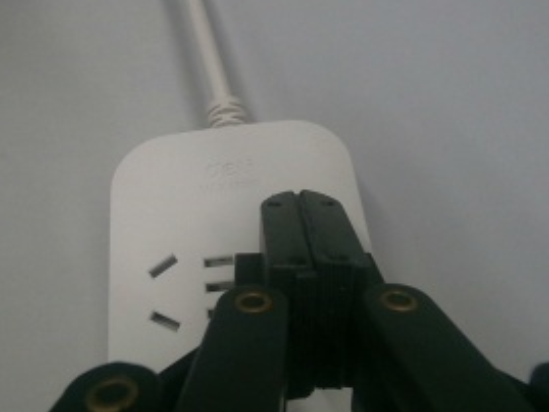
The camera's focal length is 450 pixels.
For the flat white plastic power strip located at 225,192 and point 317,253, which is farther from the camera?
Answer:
The more distant is the flat white plastic power strip located at 225,192.
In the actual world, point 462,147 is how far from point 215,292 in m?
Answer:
Looks like 0.11 m.
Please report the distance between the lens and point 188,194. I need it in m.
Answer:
About 0.12 m from the camera.
